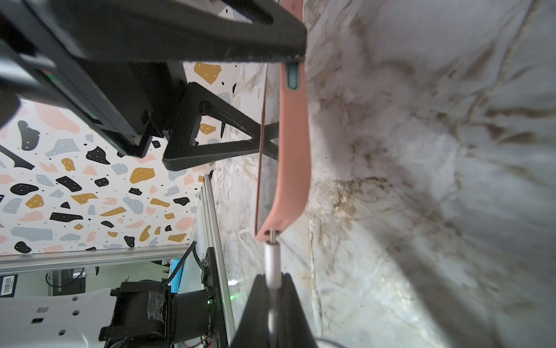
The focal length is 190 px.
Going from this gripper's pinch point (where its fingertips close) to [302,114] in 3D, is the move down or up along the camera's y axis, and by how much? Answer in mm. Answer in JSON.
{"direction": "up", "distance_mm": 71}

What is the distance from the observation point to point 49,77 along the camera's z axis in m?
0.071

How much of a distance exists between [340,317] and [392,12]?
17.7 centimetres

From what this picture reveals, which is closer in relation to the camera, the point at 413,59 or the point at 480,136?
the point at 480,136

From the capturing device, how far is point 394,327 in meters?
0.098

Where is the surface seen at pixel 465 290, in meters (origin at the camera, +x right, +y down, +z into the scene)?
(0.077, 0.044, 0.078)

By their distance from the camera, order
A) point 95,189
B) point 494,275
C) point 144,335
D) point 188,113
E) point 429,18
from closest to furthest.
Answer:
point 494,275 < point 429,18 < point 188,113 < point 144,335 < point 95,189

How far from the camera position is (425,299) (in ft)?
0.290

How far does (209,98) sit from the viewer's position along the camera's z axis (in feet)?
0.509

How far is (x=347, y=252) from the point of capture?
0.123 metres

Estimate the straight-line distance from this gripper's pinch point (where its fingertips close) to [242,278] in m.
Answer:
0.192

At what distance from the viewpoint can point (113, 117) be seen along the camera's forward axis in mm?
88

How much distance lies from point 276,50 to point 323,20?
131mm

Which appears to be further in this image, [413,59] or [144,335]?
[144,335]

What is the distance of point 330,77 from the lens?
0.154m

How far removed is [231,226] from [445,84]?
0.989 feet

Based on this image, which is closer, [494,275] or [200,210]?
[494,275]

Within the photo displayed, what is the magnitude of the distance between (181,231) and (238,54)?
67.7cm

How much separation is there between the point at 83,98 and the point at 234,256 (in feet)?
0.873

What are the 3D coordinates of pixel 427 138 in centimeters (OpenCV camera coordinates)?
(7.4, -1.5, 9.4)

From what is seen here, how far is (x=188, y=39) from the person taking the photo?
0.206 feet

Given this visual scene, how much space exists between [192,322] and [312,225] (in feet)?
0.913

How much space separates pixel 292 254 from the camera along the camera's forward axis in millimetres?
171

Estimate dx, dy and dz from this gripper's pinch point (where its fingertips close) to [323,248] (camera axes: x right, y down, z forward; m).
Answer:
(0.035, 0.000, 0.046)

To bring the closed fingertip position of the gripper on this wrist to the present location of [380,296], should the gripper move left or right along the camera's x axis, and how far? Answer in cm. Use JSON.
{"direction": "right", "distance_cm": 5.7}

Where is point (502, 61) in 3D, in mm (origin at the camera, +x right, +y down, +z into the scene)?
(88, -40, 75)

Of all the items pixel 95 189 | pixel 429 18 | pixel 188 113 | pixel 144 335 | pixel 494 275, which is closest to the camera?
pixel 494 275
